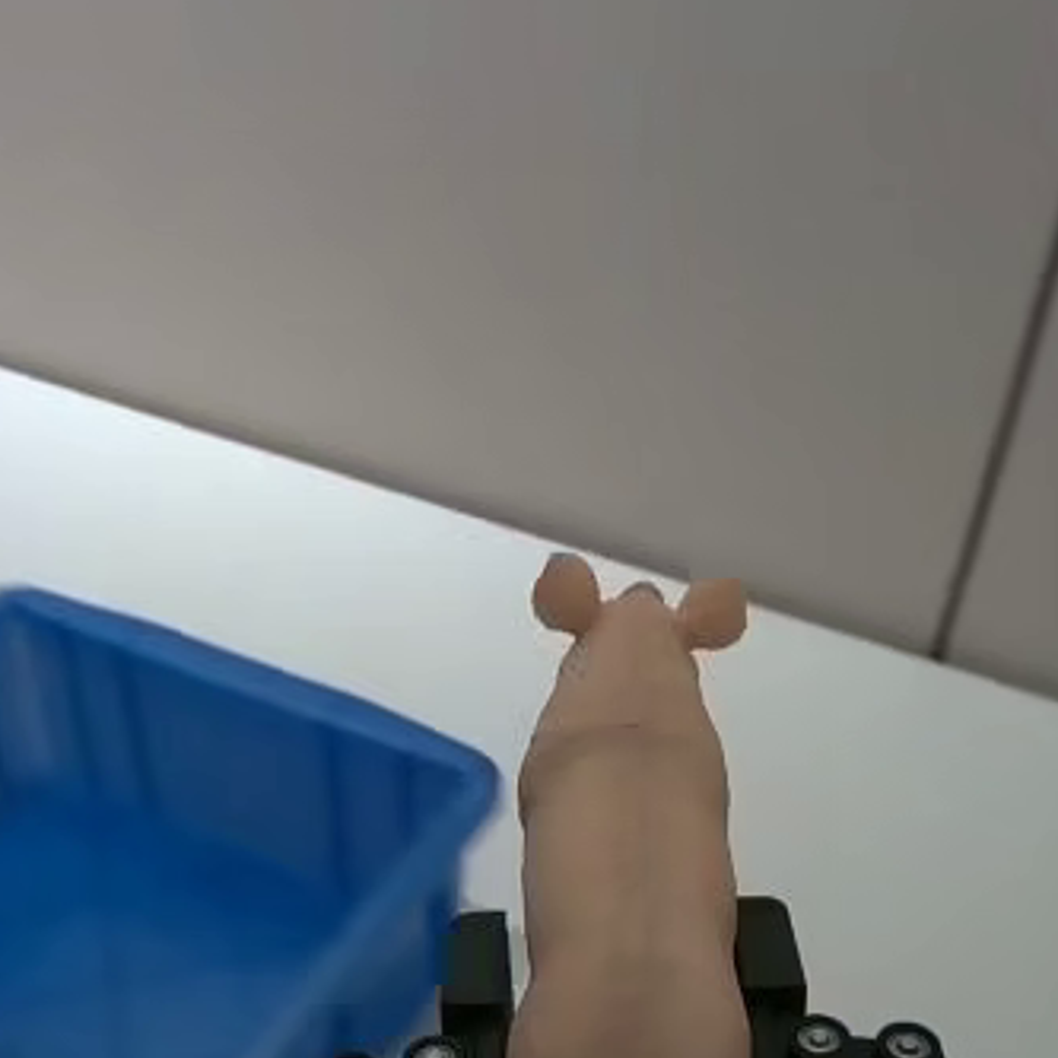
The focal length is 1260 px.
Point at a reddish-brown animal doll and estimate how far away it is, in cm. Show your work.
Pixel: (633, 1027)
Edges: (525, 881), (732, 881)
Apparent size = 732 - 525 = 207 px
Actual size ≈ 2.6 cm
Depth = focal length * actual size / apparent size = 1260 * 2.6 / 207 = 15.8 cm
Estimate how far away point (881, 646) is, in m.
0.517
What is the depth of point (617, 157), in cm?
47.5
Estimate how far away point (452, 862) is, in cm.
31.4
